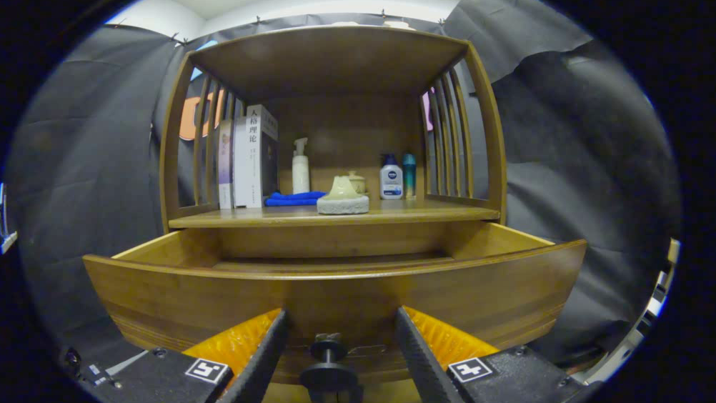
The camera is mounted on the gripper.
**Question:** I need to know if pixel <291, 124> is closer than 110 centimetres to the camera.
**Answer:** Yes

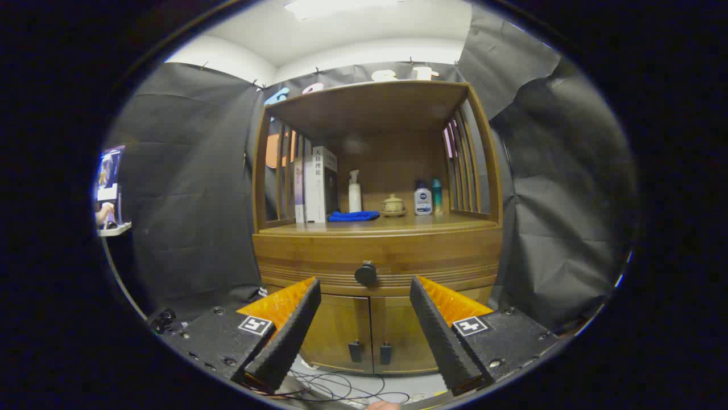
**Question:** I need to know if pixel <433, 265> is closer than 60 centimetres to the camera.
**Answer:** Yes

